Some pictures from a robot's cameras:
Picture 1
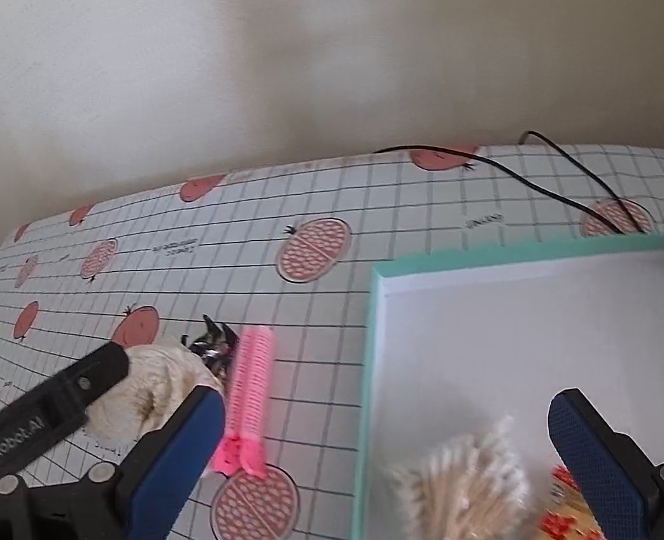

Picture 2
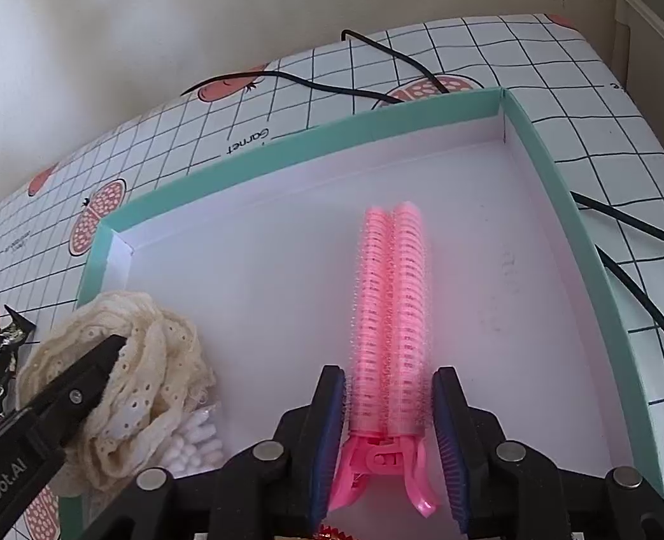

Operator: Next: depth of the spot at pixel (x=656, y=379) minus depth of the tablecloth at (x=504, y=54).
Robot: -0.108 m.
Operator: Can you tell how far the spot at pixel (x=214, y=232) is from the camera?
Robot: 0.201 m.
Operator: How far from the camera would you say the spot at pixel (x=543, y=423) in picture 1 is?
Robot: 0.189 m.
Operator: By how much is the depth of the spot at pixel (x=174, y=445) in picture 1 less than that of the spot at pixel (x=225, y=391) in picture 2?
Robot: 0.074 m.
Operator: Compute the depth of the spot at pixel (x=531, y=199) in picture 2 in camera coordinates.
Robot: 0.144 m.
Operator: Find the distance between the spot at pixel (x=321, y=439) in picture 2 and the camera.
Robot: 0.084 m.
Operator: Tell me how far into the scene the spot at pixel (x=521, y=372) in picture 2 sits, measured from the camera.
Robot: 0.118 m.
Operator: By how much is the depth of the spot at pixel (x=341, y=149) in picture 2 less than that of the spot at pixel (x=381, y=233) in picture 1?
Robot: 0.148 m.
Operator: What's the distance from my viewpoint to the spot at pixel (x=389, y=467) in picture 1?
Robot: 0.193 m.
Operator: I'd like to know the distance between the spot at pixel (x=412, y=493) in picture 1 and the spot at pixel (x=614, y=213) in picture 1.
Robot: 0.265 m.
